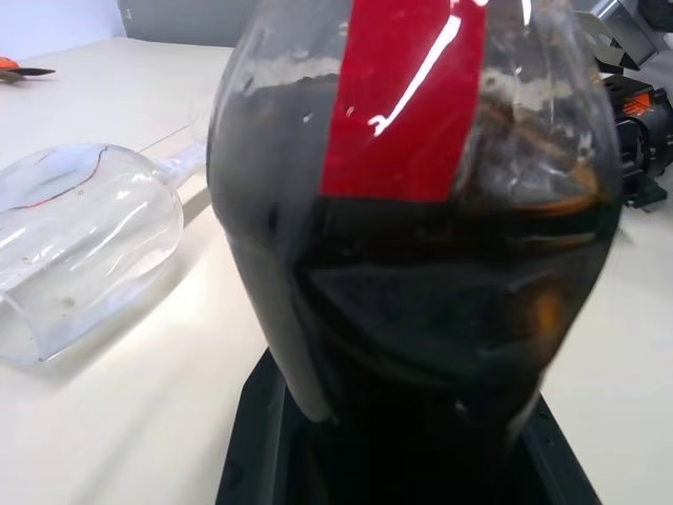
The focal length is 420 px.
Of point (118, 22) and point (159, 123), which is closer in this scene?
point (159, 123)

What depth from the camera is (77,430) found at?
13.6 cm

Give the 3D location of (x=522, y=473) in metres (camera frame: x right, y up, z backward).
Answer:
(0.027, -0.032, -0.060)

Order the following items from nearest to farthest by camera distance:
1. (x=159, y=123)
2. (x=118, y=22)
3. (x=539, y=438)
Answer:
(x=539, y=438) < (x=159, y=123) < (x=118, y=22)

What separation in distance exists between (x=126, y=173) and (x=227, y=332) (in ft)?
0.27

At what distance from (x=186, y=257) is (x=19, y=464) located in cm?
10.7

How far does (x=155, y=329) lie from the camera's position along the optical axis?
0.17m

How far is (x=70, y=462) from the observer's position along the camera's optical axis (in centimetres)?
12.7

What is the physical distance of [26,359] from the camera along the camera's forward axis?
15.7cm

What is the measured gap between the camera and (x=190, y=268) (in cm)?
20.4

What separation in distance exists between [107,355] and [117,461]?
0.05 m

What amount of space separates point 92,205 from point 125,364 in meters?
0.07

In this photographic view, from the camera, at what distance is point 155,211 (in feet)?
0.60

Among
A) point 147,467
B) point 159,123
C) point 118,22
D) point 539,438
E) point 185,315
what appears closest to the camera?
point 539,438

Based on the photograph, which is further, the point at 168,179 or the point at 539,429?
the point at 168,179

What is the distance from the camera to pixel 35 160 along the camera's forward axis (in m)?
0.17

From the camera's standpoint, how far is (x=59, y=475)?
12.4cm

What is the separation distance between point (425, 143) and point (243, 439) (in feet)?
0.27

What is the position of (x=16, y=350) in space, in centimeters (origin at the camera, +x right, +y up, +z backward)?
(-12.3, -3.7, -15.8)

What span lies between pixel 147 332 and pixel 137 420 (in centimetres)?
4.1

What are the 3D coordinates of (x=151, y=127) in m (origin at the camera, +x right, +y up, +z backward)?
(-0.161, 0.111, -0.363)

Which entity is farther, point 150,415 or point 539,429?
point 150,415

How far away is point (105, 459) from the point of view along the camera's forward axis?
0.421 feet
